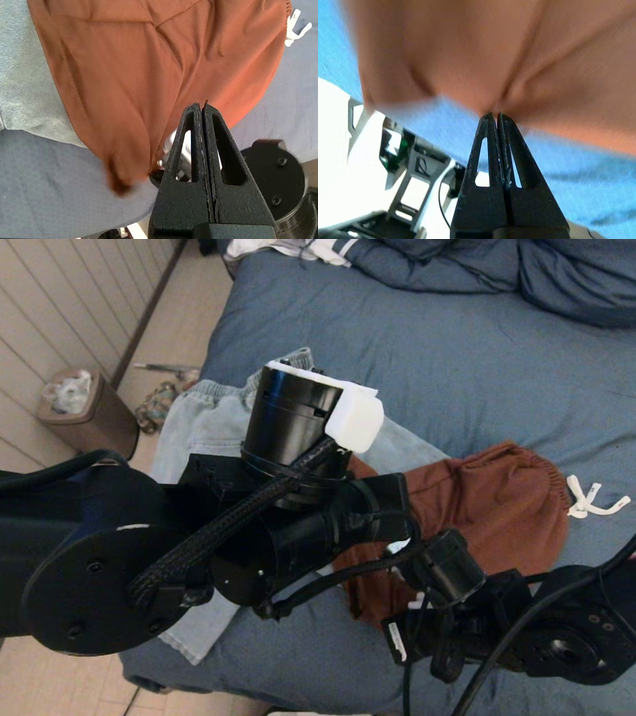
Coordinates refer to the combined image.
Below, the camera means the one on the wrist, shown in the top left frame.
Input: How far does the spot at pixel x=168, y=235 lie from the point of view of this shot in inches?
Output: 2.8 in.
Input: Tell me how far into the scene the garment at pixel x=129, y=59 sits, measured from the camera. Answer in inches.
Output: 11.5 in.
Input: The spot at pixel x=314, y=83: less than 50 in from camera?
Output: Yep.
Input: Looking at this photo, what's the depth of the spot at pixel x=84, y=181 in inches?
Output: 12.8 in.
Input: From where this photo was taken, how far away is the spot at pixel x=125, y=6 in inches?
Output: 10.9 in.
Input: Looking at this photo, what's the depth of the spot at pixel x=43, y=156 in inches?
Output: 11.5 in.
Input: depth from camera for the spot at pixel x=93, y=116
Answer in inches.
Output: 11.2 in.
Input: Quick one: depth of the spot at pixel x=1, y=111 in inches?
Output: 9.6 in.
